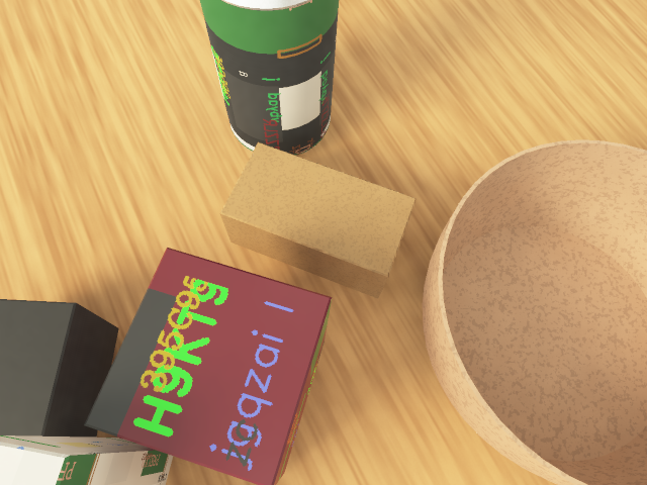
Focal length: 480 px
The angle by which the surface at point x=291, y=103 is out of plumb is 0°.
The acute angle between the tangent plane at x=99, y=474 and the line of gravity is 0°.
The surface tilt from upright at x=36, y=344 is 90°.
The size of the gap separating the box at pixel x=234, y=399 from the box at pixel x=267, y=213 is 3 centimeters.
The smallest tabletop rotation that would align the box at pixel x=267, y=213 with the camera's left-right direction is 21°.
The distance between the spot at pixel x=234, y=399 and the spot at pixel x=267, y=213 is 11 centimeters.
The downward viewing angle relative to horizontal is 68°.
